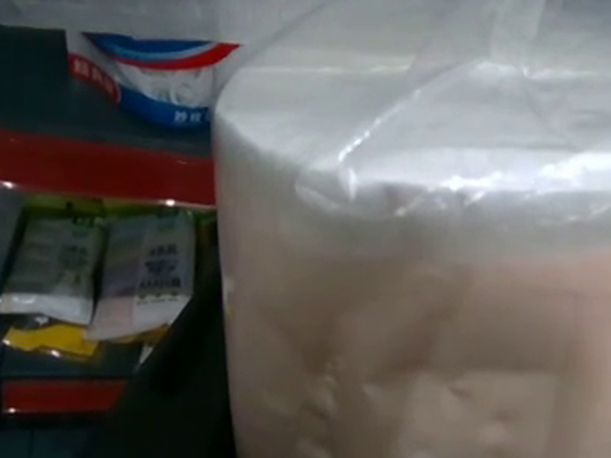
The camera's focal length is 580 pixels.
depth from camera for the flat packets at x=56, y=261 791 millimetres
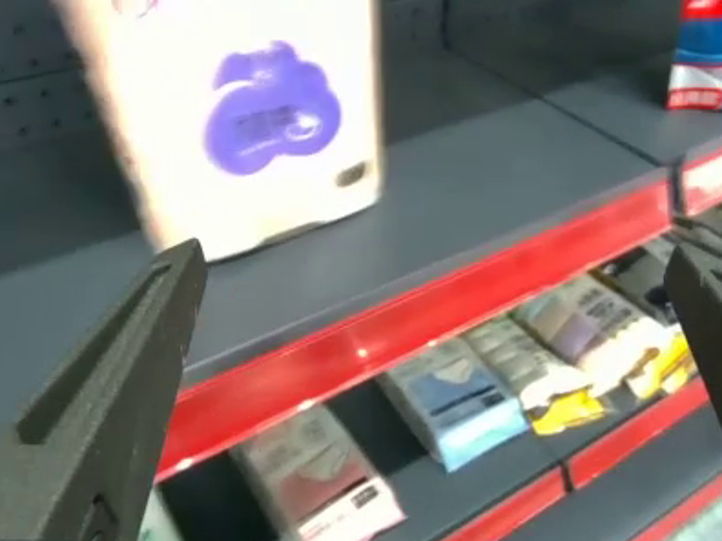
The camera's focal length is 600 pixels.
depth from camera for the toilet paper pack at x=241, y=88 330 millimetres
